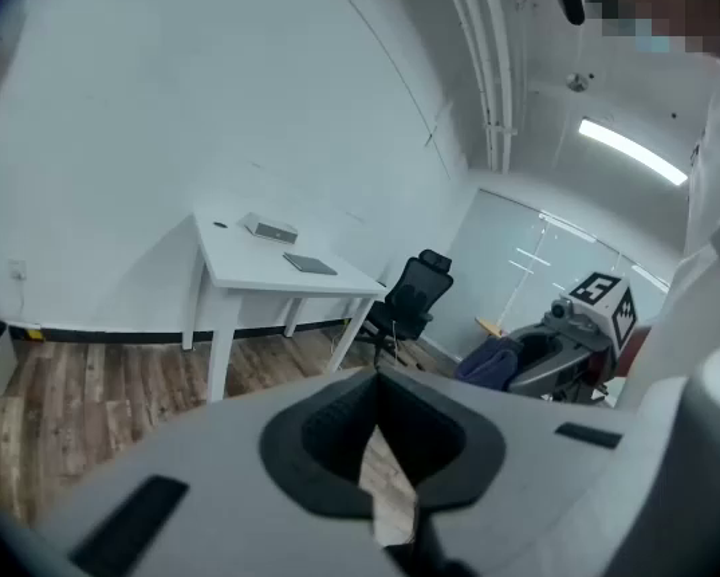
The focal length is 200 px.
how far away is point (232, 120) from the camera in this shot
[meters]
From the lens, point (232, 120) is about 0.562 m away.
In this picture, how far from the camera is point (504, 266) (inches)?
Relative to the camera, point (504, 266) sits at a depth of 85.9 in.
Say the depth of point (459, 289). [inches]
The distance from the camera to point (459, 289) is 98.1 in.
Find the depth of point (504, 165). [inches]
In this image, the depth of point (504, 165) is roughly 77.3 in.
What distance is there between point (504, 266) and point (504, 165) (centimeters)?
Straight-line distance, point (504, 266) to point (504, 165): 133.5 cm.
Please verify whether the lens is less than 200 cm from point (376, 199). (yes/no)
Yes.
